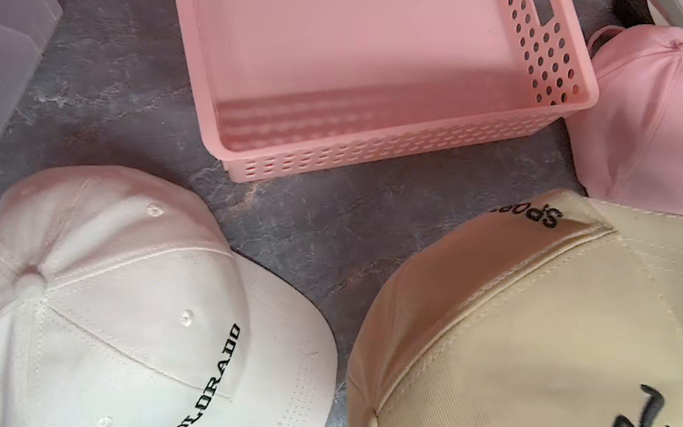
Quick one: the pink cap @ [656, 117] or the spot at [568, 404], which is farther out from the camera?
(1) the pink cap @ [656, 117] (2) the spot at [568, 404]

1

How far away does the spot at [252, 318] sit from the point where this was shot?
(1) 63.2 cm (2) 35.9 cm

2

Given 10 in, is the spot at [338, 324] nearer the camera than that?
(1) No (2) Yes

1

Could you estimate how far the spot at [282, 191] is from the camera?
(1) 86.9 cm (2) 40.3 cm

2

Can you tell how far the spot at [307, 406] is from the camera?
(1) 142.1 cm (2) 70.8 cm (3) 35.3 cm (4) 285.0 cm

3

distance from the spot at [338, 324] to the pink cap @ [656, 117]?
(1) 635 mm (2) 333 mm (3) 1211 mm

2

